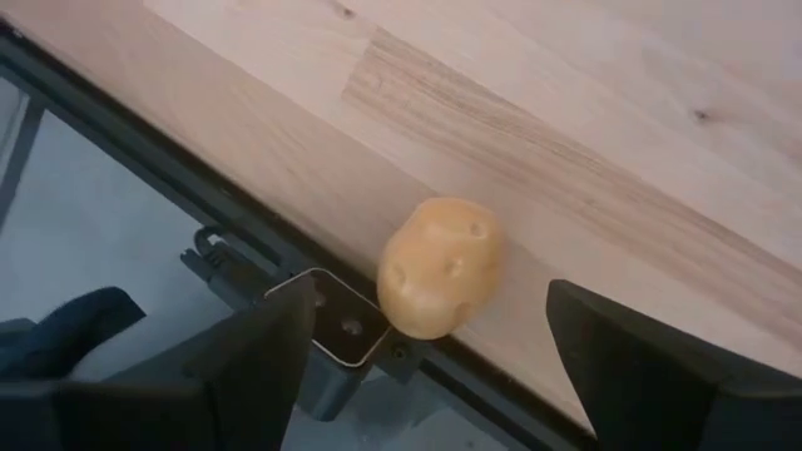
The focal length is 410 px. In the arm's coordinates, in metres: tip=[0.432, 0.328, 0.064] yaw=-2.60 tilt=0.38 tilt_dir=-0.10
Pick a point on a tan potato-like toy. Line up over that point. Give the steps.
Tan potato-like toy: at (441, 264)
Going straight down, the gripper lands at: (461, 262)
Gap right in the picture ≈ -0.007 m
Gap up in the picture ≈ -0.002 m
Picture right, in the arm's axes = (cos(yaw), sin(yaw)) = (cos(-2.60), sin(-2.60)) = (-0.857, -0.516)
Picture up, in the arm's axes = (-sin(yaw), cos(yaw)) = (0.516, -0.857)
Move = gap right × picture right + gap up × picture up = -0.007 × (-0.857, -0.516) + (-0.002) × (0.516, -0.857) = (0.005, 0.005) m
Goal = tip + move = (0.432, 0.328) + (0.005, 0.005) = (0.437, 0.333) m
Length of the move = √(0.005² + 0.005²) = 0.007 m
Lined up before the move (within 0.02 m)? 0.007 < 0.02, so yes
